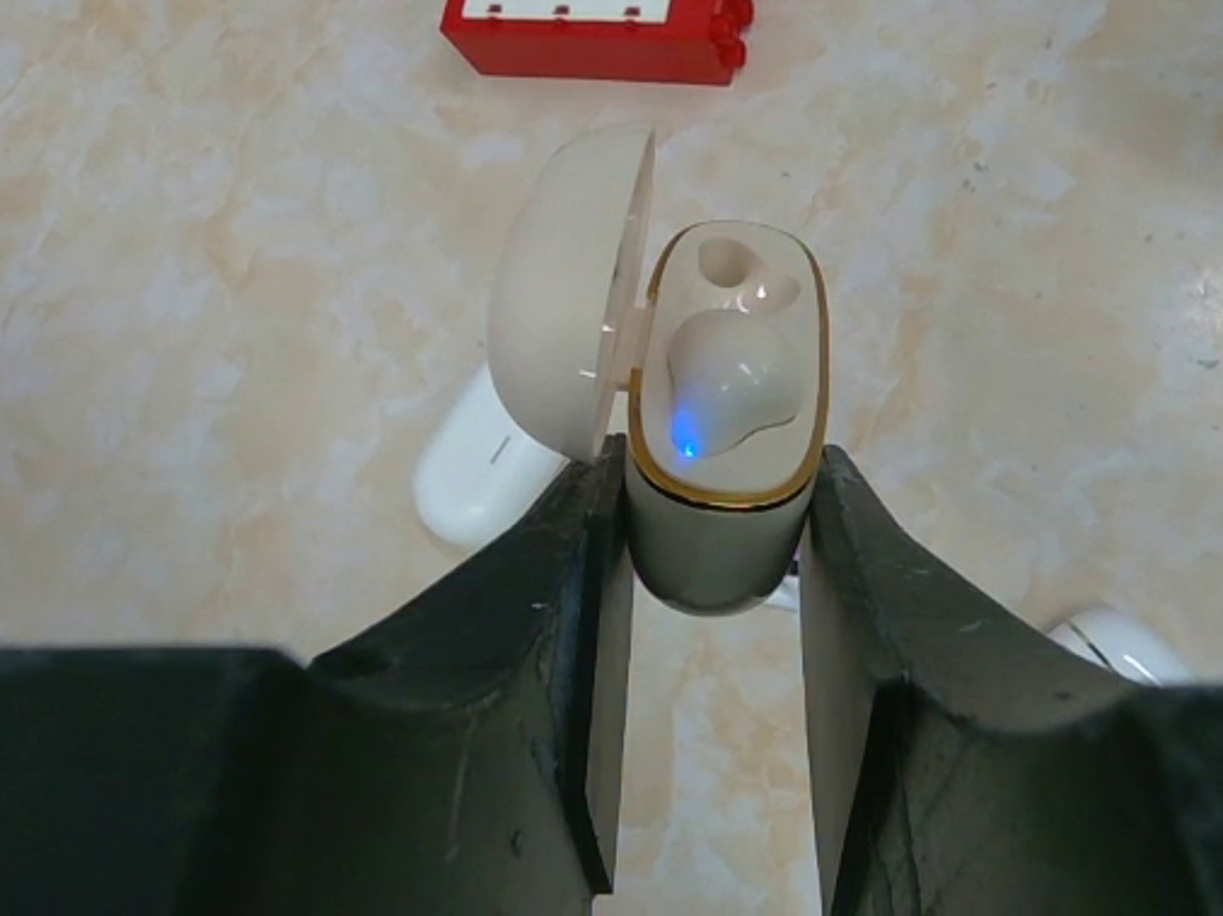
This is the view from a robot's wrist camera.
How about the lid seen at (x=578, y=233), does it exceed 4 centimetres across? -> No.
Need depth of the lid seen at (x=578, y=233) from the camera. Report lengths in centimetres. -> 12
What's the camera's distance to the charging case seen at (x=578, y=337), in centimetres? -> 11
